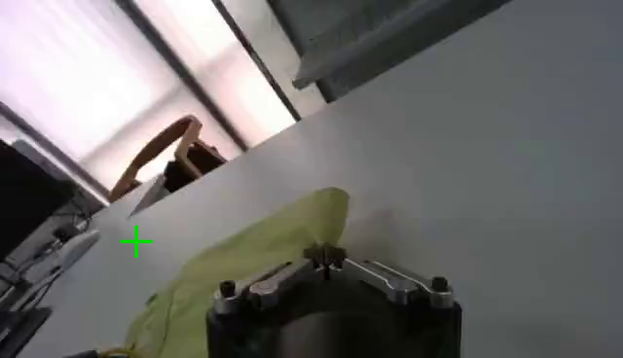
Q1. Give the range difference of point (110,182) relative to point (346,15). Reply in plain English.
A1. The additional distance from the camera to point (110,182), beyond point (346,15), is 1.1 meters.

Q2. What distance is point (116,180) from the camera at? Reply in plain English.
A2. Seen from the camera, point (116,180) lies at a depth of 2.4 meters.

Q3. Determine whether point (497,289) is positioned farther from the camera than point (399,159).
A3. no

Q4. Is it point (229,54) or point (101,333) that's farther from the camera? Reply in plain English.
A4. Between point (229,54) and point (101,333), the object deeper in the scene is point (229,54).

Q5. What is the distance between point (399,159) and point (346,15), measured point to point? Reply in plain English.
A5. The estimated distance from point (346,15) to point (399,159) is 1.1 meters.

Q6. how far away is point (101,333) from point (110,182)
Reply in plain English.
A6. In the real scene, point (110,182) and point (101,333) are separated by 2.3 meters, point to point.

